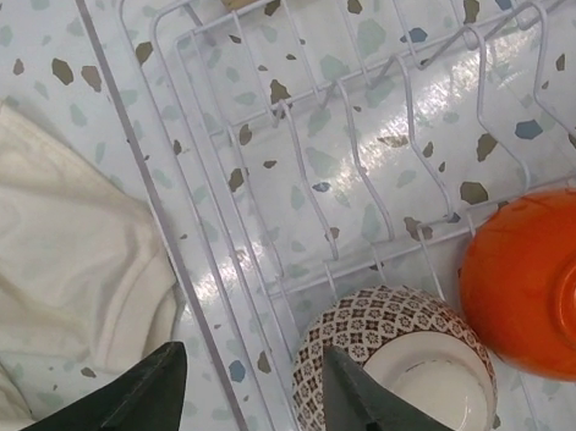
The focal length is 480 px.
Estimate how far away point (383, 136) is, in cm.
30.5
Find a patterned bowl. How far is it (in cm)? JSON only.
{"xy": [400, 332], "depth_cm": 23.6}
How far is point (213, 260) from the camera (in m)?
0.330
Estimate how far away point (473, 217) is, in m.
0.303
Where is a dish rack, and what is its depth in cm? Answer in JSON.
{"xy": [351, 121], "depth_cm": 30.5}
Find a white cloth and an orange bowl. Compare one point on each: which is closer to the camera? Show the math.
White cloth: pixel (15, 252), depth ≈ 31.0 cm
Orange bowl: pixel (560, 282), depth ≈ 22.4 cm
Compare the depths: 22.4 < 31.0
Answer: orange bowl
